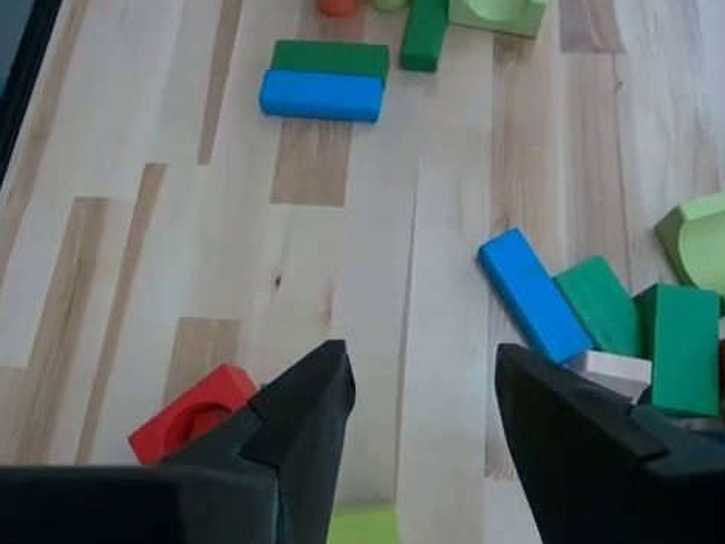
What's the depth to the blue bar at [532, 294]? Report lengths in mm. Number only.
261

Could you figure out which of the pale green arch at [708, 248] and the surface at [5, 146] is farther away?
surface at [5, 146]

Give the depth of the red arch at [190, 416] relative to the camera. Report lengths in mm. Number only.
254

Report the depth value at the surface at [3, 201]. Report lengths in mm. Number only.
334

